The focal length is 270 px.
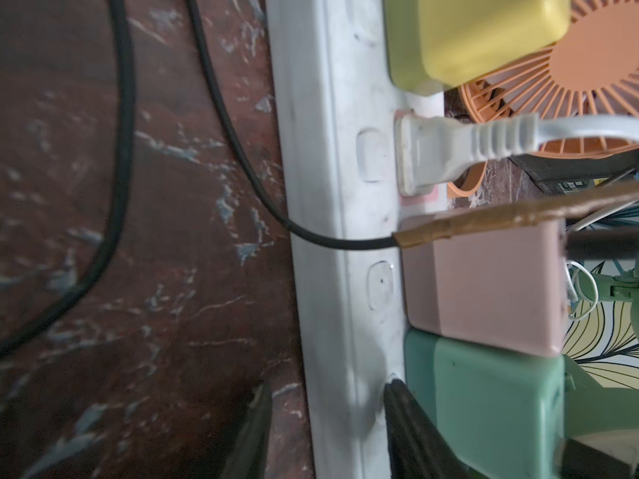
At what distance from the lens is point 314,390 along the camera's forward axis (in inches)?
4.06

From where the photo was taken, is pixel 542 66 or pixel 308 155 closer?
pixel 308 155

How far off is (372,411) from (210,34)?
0.415 feet

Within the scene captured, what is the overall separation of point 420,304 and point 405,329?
0.012m

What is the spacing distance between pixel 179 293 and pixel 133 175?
0.033m

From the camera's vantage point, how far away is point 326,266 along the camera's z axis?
0.290ft

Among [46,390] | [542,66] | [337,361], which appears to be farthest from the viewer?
[542,66]

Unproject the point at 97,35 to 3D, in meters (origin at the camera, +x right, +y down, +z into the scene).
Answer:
(-0.054, -0.046, 0.067)

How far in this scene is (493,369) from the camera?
7.9cm

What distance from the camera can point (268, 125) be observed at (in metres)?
0.098

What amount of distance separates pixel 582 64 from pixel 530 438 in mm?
171

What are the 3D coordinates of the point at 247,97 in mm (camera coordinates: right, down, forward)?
(-25, -45, 93)

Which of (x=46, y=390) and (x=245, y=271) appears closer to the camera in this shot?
(x=46, y=390)

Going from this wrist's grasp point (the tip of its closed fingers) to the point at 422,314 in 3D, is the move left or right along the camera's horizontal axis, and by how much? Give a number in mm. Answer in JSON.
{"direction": "right", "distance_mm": 35}

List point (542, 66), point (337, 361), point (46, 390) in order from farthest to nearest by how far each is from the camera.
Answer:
1. point (542, 66)
2. point (337, 361)
3. point (46, 390)

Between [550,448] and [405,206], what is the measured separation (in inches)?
3.17

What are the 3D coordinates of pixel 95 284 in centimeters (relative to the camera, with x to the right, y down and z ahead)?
(-5.5, 1.0, 6.8)

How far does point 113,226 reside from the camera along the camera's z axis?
70mm

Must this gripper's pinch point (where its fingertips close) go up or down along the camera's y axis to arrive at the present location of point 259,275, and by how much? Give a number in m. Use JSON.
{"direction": "up", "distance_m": 0.038}

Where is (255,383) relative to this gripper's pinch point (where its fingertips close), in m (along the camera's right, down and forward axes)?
(-0.026, -0.001, 0.002)

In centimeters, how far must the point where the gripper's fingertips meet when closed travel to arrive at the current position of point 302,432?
3.2

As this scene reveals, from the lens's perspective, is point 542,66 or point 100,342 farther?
point 542,66

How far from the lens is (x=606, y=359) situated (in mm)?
527

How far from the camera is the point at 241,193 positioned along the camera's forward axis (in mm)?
92

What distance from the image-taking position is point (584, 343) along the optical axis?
552mm

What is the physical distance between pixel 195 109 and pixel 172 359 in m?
0.070

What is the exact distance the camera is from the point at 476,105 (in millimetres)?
177
